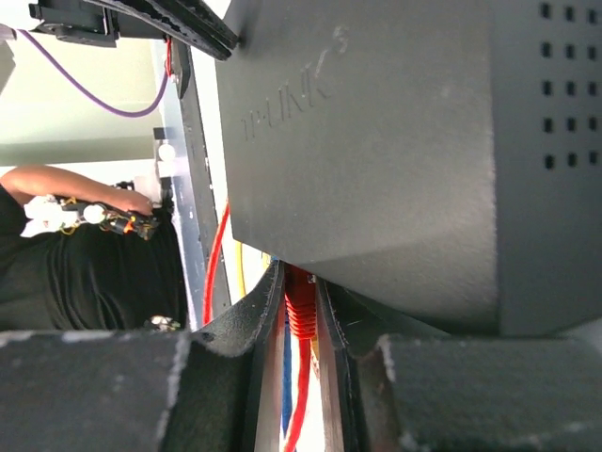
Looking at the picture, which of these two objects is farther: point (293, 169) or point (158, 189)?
point (158, 189)

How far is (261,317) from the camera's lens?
0.292ft

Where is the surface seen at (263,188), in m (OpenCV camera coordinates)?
(-0.016, -0.015, 0.141)

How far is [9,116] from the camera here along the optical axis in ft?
5.012

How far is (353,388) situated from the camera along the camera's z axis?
0.162ft

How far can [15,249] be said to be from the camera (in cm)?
90.4

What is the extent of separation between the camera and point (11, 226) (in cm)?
93.2

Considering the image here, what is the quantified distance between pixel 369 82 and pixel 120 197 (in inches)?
45.36

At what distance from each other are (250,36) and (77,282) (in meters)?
0.961

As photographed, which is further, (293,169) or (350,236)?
(293,169)

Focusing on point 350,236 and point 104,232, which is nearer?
point 350,236

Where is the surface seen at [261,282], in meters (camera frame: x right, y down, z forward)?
(-0.014, 0.017, 0.117)

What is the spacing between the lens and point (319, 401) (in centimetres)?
18.5

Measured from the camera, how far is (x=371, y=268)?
0.085m

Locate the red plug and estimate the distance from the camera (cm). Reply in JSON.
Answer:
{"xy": [299, 315], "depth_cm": 13.5}

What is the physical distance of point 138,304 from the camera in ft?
3.062

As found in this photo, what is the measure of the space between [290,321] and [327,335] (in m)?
0.059

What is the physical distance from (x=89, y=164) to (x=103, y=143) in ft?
0.484
